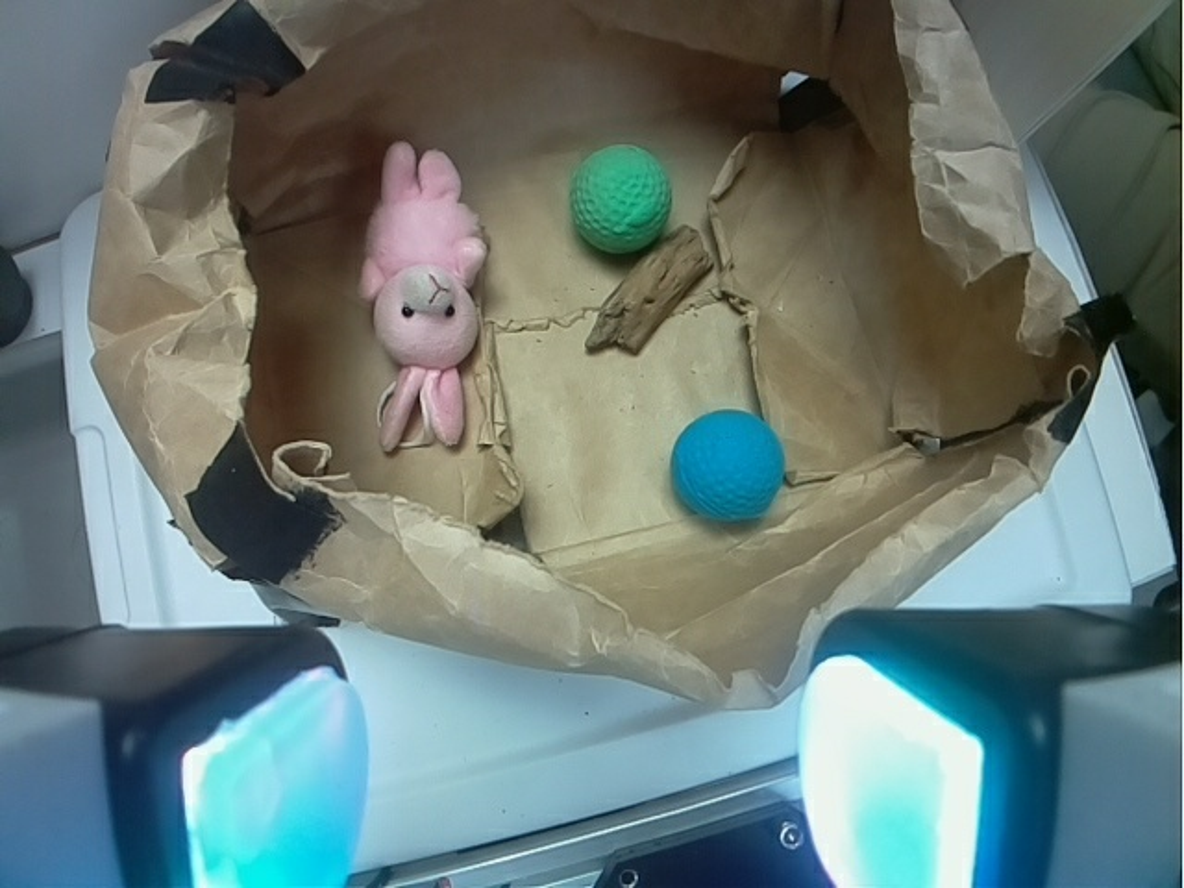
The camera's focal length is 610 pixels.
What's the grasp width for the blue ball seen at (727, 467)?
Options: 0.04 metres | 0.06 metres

0.04 metres

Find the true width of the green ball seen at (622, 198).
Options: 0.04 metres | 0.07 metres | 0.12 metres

0.04 metres

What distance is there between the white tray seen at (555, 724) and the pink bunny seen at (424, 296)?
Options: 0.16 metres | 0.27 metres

0.16 metres

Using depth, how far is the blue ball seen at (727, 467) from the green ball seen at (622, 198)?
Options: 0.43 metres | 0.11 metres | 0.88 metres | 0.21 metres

0.11 metres

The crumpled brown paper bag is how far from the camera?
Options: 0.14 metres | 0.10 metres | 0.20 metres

0.14 metres

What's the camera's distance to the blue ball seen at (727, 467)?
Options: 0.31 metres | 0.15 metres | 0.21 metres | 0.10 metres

0.21 metres

